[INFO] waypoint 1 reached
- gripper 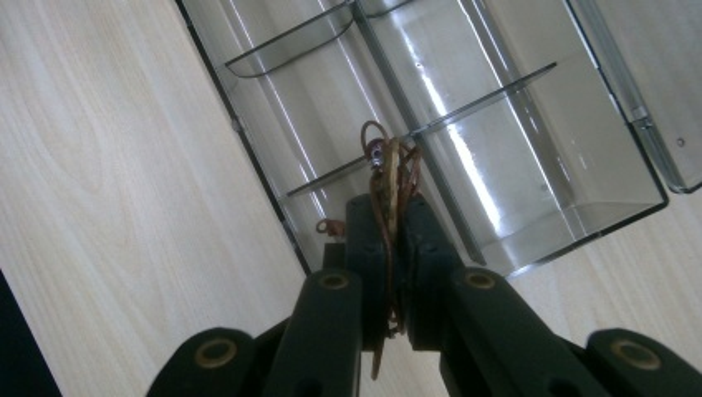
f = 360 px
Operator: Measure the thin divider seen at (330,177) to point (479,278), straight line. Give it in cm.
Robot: 10.8 centimetres.
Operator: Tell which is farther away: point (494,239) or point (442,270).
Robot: Point (494,239).
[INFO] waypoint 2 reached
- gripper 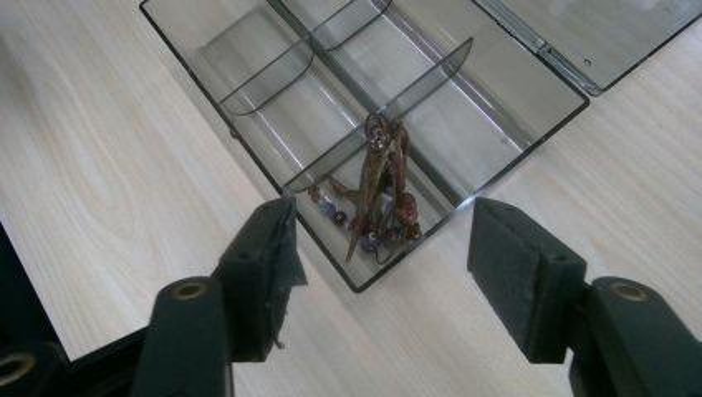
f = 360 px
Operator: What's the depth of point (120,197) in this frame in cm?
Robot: 21.2 centimetres.
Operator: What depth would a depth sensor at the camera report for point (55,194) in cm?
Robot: 21.9 centimetres.
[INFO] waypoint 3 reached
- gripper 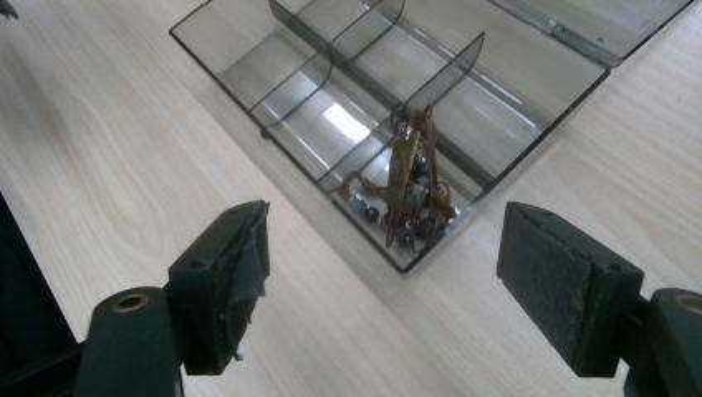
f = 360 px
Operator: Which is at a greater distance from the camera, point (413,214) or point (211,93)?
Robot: Point (211,93).
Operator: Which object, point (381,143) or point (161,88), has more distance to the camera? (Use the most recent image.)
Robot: Point (161,88).
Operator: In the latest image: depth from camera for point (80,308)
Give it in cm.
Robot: 20.1 centimetres.
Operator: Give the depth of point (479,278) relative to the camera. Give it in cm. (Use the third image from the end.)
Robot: 7.1 centimetres.
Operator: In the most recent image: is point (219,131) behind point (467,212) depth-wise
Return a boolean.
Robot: True
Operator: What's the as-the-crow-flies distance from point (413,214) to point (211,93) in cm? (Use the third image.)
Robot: 16.0 centimetres.
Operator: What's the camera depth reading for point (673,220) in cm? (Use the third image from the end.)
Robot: 16.5 centimetres.
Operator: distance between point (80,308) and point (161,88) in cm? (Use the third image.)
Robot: 14.6 centimetres.
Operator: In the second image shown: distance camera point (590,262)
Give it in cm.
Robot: 17.3 centimetres.
